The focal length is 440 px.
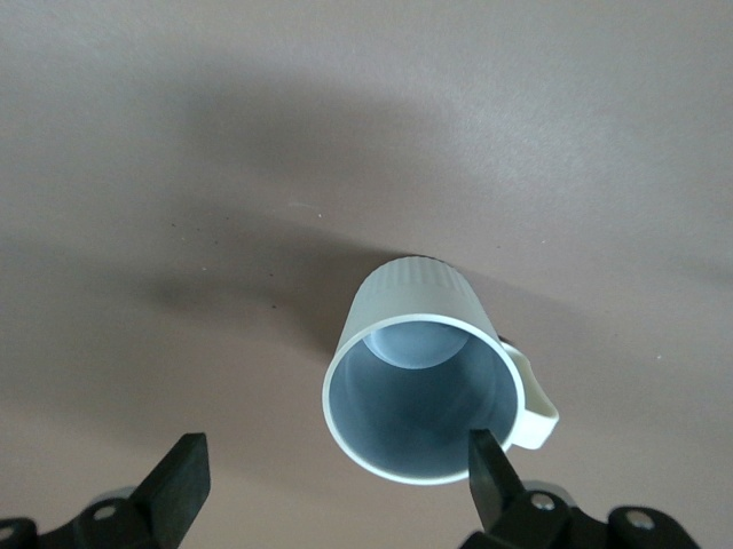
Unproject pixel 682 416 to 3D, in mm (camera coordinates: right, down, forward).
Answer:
(201, 91, 282)

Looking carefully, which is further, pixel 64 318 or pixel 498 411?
pixel 64 318

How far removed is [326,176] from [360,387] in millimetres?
120

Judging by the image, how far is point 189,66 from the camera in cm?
23.8

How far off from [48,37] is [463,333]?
285 mm

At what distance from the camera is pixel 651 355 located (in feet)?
0.89

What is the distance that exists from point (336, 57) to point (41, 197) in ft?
0.65

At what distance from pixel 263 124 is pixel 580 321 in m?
0.22

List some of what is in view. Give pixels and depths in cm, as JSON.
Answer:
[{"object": "cup", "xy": [423, 371], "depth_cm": 27.9}]

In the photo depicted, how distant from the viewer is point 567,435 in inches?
11.55

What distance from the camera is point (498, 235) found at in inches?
10.04

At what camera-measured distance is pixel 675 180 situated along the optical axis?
23.8 centimetres

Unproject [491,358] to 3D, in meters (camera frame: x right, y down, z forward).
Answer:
(0.062, 0.042, 0.224)

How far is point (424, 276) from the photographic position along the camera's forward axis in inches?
8.99

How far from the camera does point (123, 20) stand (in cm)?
23.3

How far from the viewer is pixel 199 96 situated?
24.3cm

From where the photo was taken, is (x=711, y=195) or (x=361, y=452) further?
(x=711, y=195)

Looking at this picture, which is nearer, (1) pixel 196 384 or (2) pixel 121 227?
(2) pixel 121 227
